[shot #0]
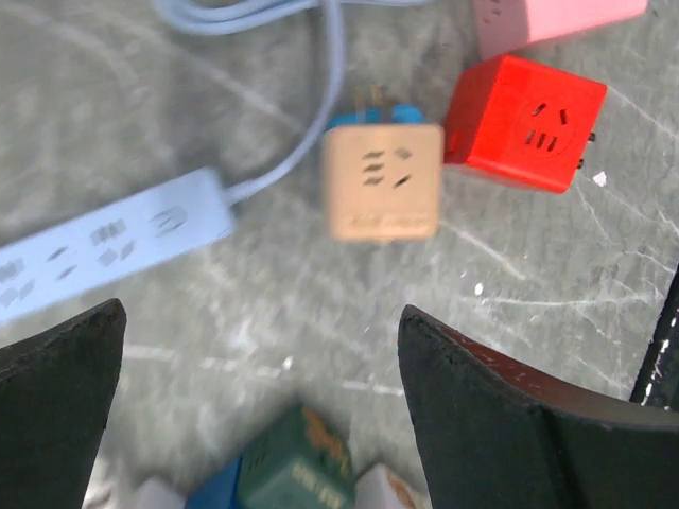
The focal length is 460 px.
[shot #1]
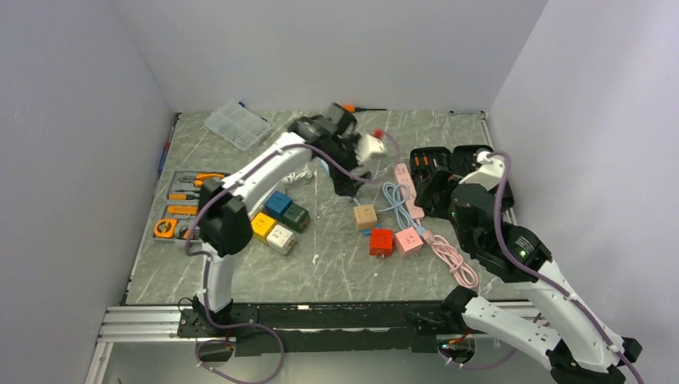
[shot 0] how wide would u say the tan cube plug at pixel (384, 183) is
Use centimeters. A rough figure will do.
Looks like 6 centimetres.
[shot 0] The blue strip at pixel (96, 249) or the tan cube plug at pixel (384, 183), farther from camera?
Farther: the blue strip
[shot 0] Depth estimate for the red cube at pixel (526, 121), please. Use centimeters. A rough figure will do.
24 centimetres from the camera.
